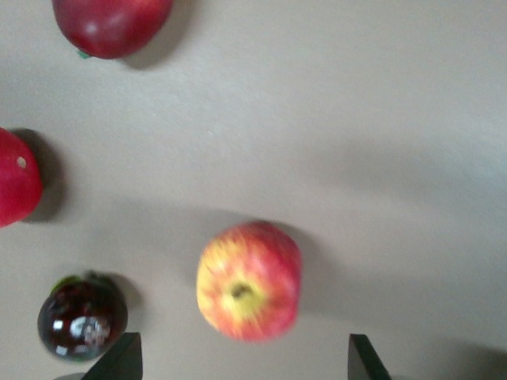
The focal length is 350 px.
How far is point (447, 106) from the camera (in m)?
0.221
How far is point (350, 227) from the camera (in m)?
0.249
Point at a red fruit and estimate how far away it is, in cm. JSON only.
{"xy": [7, 180], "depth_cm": 23.0}
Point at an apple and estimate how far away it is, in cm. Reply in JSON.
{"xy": [250, 265], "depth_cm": 19.9}
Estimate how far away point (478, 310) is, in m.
0.250
